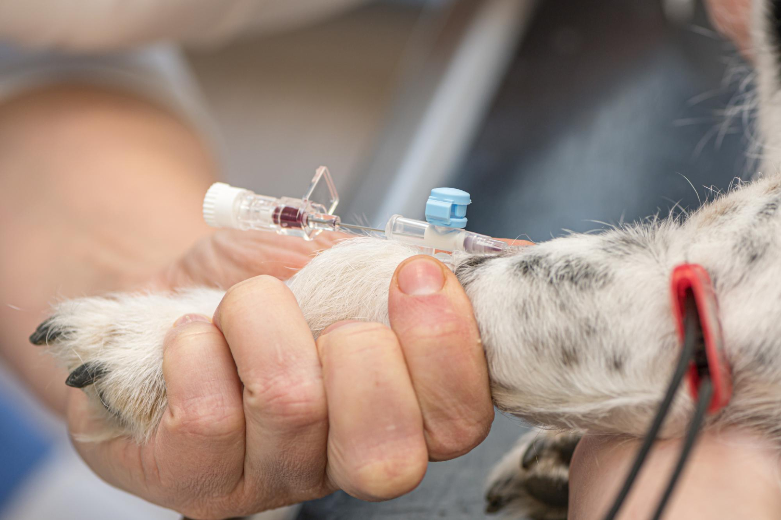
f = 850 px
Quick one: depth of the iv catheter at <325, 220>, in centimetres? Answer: 19.1 cm
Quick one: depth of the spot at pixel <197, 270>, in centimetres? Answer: 24.1 cm
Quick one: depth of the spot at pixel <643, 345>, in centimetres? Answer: 14.1 cm
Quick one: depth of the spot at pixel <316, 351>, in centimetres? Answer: 15.9 cm
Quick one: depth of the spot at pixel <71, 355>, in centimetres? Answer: 18.5 cm
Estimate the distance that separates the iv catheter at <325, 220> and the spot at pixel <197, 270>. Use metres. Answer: 0.065 m
